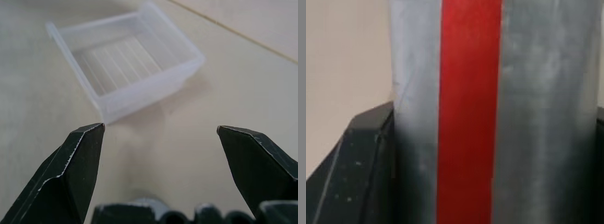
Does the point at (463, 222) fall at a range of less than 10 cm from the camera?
Yep.
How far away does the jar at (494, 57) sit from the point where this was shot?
6.6 cm.
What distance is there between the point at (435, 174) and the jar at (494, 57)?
2.2 cm.
